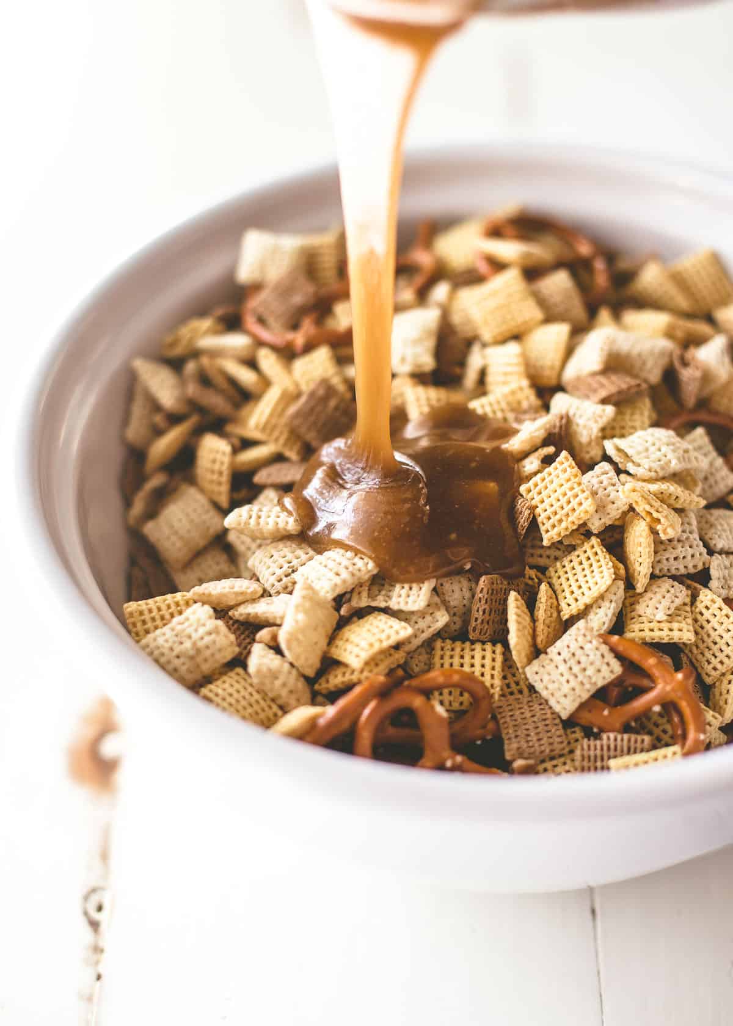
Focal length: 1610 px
Q: Checking: how far is the glossy caramel puddle at 419,499 from my camera right now? Give it in cm. A rough figure will do. Spell it out.
A: Forty-five centimetres.
Q: The glossy caramel puddle at 419,499 and the pretzel twist at 428,715: distance? Give it in cm. A rough figure will do. Spell it out.
A: Seven centimetres.
Q: What would the pretzel twist at 428,715 measure tip to tip? Give it in cm. A rough figure will do. Spell it out.
A: Four centimetres.
